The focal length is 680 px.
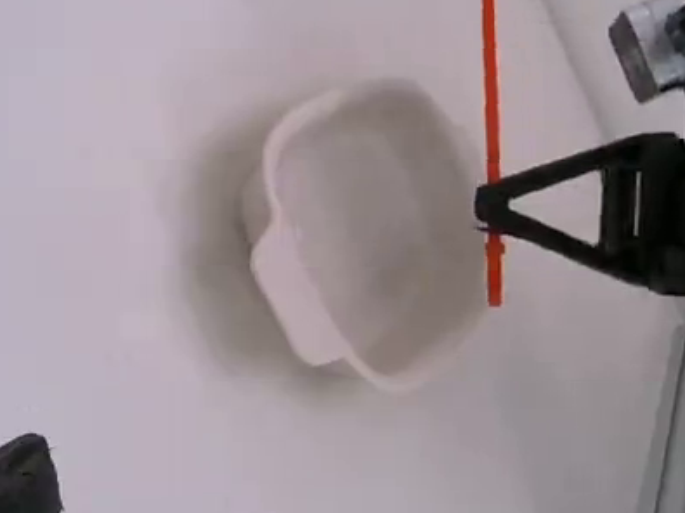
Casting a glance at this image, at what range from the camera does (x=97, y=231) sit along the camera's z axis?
267 mm

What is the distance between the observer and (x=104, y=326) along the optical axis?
257 mm

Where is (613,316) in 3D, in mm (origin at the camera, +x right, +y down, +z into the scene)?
(280, 62, 689)

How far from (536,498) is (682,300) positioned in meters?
0.556

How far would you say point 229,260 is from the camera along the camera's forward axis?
31.3cm

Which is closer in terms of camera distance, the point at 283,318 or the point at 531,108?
the point at 283,318

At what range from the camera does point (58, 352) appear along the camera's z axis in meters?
0.241

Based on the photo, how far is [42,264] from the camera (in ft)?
0.806

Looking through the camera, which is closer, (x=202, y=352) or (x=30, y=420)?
(x=30, y=420)

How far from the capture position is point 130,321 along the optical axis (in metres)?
0.266

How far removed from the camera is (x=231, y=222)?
321mm

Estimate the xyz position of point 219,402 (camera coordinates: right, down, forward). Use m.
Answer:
(-0.050, 0.060, 0.286)

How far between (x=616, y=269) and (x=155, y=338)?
0.196m

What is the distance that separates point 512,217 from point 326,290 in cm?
10.5

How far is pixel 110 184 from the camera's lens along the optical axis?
0.276 meters

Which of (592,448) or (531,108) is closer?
(592,448)

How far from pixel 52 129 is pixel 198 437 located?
13.3 centimetres
